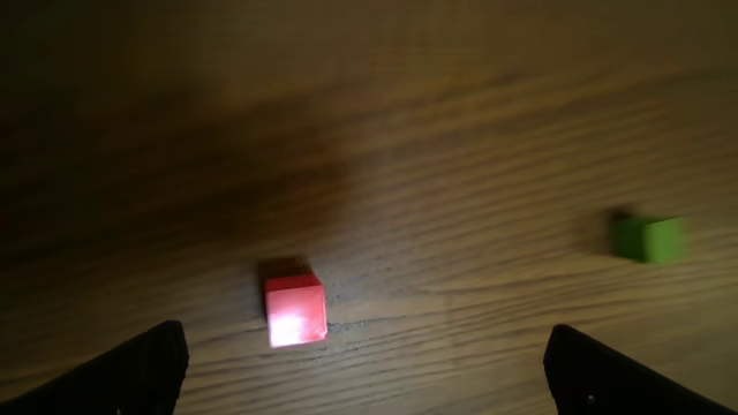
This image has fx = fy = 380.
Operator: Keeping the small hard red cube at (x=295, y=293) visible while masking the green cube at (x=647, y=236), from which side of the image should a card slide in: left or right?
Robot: right
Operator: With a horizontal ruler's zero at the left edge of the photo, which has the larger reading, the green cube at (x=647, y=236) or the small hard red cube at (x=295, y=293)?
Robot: the green cube
